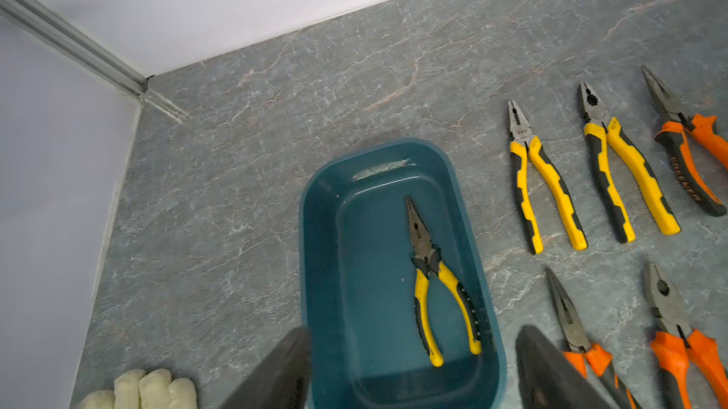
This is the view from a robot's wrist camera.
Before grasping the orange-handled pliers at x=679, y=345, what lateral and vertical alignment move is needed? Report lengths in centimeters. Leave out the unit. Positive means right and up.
22.8, -13.9
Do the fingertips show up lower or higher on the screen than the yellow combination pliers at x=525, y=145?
lower
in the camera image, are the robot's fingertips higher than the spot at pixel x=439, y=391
yes
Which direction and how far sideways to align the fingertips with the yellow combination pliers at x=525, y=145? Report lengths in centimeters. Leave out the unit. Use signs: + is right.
13.8
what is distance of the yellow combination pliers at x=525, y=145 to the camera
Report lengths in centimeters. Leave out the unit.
33.8
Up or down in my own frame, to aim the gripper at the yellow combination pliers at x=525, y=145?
down
